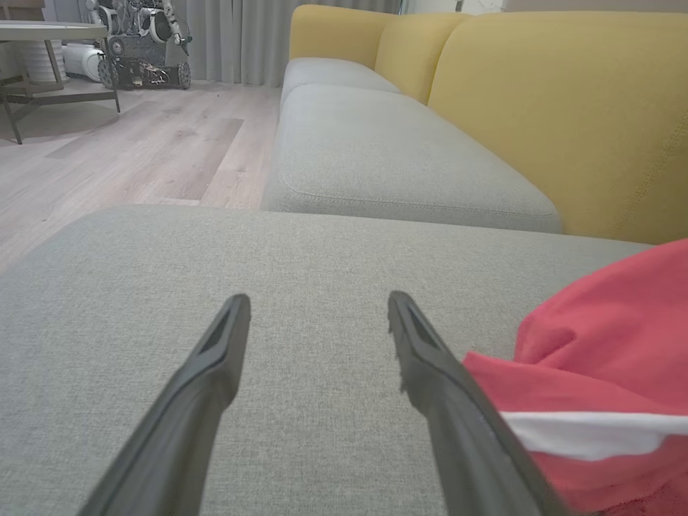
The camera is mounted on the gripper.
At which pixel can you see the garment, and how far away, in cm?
646,344, 18.2cm
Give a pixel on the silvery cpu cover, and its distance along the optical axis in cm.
I don't see the silvery cpu cover anywhere in the frame.
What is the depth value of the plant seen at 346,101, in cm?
I can't spot any plant.
